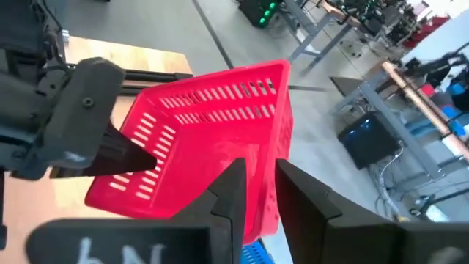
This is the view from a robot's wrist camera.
The gap between the jaw tips and the red basket at (209,119) is about 139 millimetres.
The camera is separated from the blue basket at (256,253) by 490 millimetres.
To point straight at the blue basket at (256,253), the robot's hand shifts in its camera picture down.
